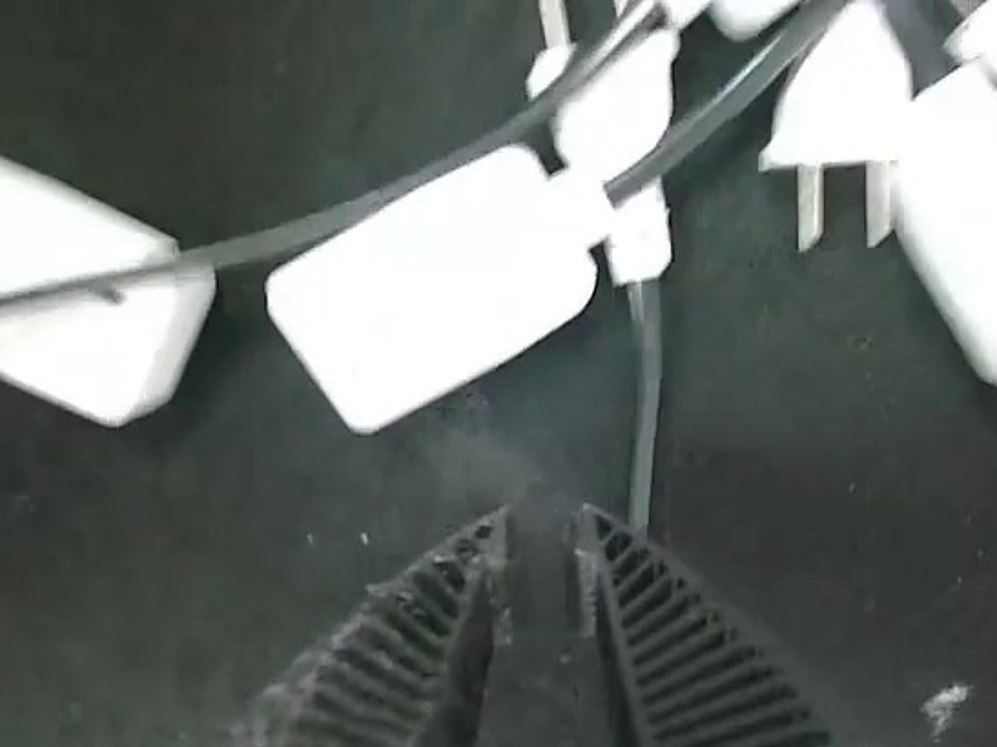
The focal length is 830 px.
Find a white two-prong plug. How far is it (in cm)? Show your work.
Position in the image: (844, 104)
Endpoints: (775, 115), (899, 135)
Apparent size = √((899 - 775)² + (135 - 115)²) = 126 px
Actual size ≈ 2.2 cm
Depth = focal length × actual size / apparent size = 830 × 2.2 / 126 = 14.5 cm
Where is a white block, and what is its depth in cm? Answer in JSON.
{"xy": [99, 356], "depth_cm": 13.7}
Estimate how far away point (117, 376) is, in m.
0.139
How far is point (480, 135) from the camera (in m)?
0.147
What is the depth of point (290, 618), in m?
0.171
